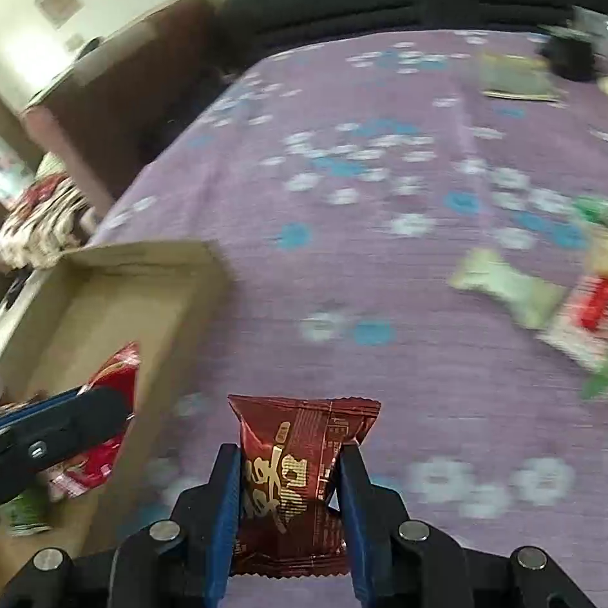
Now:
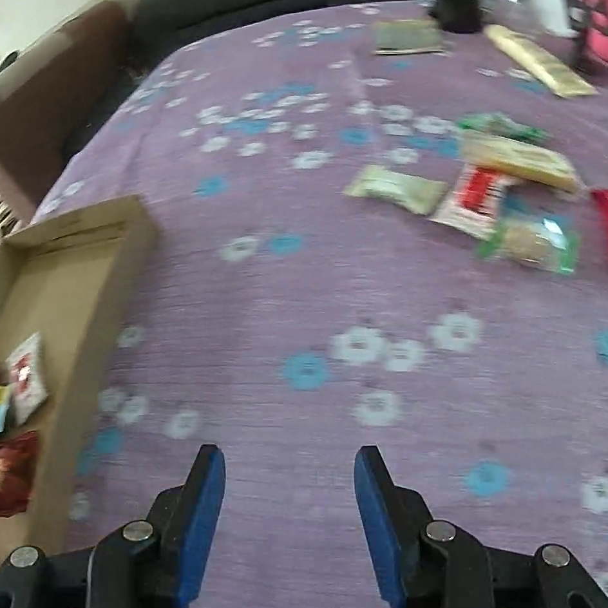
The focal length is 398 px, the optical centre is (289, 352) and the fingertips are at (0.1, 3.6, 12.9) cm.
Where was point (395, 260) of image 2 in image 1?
[492, 379]
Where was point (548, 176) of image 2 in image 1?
out of view
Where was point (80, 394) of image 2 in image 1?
[130, 456]
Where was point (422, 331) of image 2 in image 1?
[509, 474]
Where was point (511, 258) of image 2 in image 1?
out of view
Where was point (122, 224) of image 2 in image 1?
[190, 267]
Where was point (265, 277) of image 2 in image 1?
[346, 370]
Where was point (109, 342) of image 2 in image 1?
[167, 407]
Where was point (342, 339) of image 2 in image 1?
[422, 468]
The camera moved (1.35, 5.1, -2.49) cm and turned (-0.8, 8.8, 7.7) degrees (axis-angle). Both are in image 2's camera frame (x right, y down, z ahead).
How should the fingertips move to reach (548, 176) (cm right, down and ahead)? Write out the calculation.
In image 1: out of view, so can't triangulate
Depth by eye ~ 19.0 cm
Right of the camera ~ 16.1 cm
Down from the camera ~ -10.9 cm
Offset = (right, down, depth) - fingertips = (16.1, -10.9, 19.0) - (0.1, 3.6, 12.9) = (16.0, -14.5, 6.1) cm
Between the fingers? no
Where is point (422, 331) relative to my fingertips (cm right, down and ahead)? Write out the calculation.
In image 1: (509, 474)
Lens distortion: too large to triangulate
Depth by eye ~ 19.2 cm
Right of the camera ~ 6.7 cm
Down from the camera ~ -1.1 cm
Offset = (right, down, depth) - fingertips = (6.7, -1.1, 19.2) - (0.1, 3.6, 12.9) = (6.6, -4.7, 6.3) cm
Between the fingers? no
